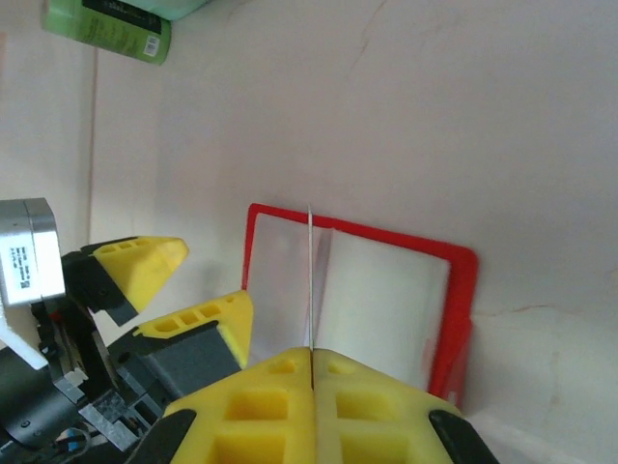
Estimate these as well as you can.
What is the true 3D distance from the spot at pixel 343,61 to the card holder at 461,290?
Around 14.3 centimetres.
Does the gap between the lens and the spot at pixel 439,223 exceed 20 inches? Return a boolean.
false
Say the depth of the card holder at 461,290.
The camera is 16.5 centimetres from the card holder at 461,290.
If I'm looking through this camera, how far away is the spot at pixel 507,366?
15.3 centimetres or so.
